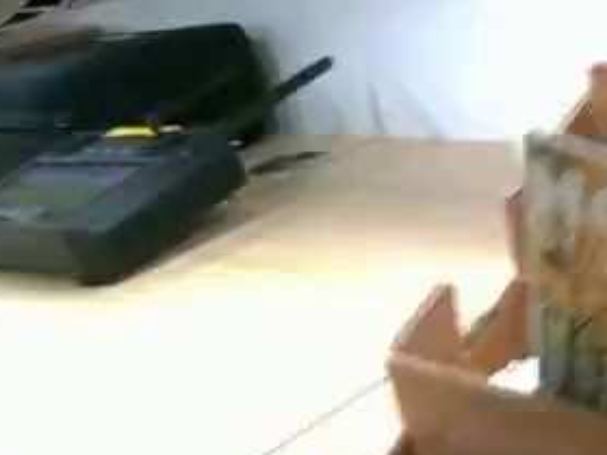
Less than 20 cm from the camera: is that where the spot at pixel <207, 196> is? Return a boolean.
False
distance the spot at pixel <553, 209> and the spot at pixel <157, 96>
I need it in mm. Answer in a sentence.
The distance of the spot at pixel <553, 209> from the spot at pixel <157, 96> is about 537 mm.
